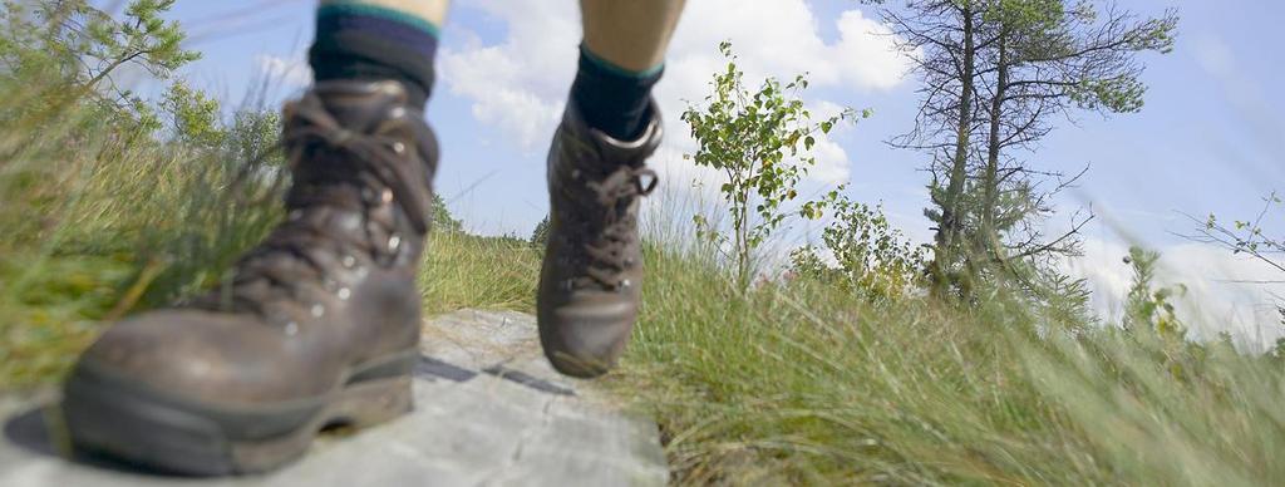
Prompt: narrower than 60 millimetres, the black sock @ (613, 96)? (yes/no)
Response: no

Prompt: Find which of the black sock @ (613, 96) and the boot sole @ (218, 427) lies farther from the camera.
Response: the black sock

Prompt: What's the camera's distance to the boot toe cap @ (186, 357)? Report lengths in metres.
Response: 0.681 metres

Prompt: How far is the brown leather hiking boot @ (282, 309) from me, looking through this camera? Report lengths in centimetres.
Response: 75.0 centimetres

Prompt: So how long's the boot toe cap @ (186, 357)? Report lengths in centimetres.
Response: 11.5 centimetres

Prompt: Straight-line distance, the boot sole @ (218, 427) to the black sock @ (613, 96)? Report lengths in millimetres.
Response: 544 millimetres

